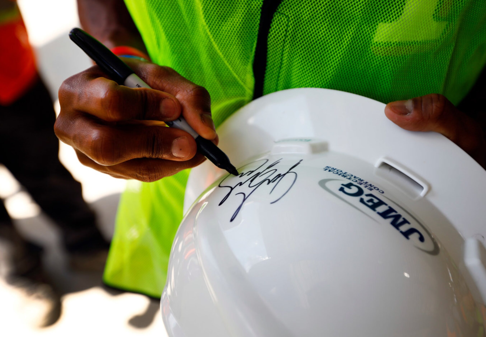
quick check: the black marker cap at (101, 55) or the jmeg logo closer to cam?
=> jmeg logo
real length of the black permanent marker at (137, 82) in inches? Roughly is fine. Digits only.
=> 6
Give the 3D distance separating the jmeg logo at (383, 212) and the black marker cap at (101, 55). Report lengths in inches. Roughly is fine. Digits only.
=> 8
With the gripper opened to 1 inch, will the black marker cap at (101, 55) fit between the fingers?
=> yep
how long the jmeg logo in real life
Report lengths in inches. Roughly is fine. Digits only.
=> 3
